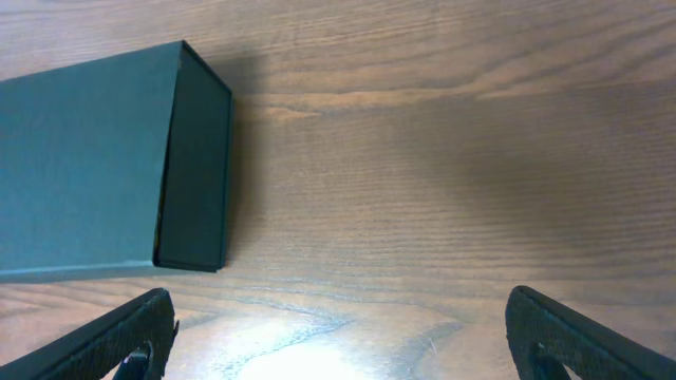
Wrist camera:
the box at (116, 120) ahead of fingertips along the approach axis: 19 cm
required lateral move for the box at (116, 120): Left
